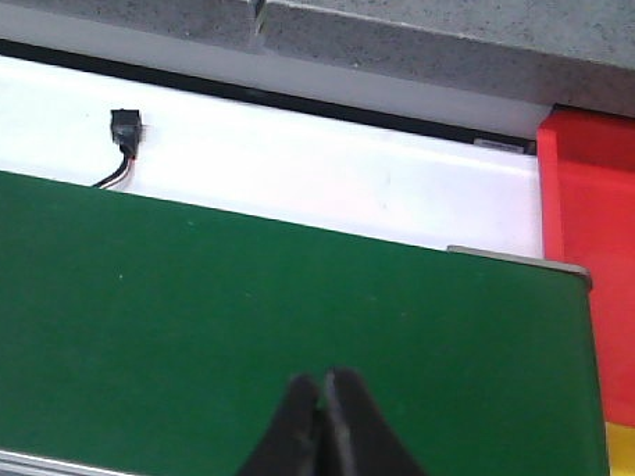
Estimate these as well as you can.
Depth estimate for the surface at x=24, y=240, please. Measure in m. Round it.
0.35 metres.

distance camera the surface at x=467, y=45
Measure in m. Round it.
0.46 metres.

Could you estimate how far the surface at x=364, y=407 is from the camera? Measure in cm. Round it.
10 centimetres.

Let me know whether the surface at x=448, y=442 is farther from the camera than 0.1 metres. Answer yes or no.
Yes.

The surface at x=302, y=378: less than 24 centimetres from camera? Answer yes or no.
Yes.

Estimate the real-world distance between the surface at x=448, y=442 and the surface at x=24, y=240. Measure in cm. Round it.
23 centimetres.

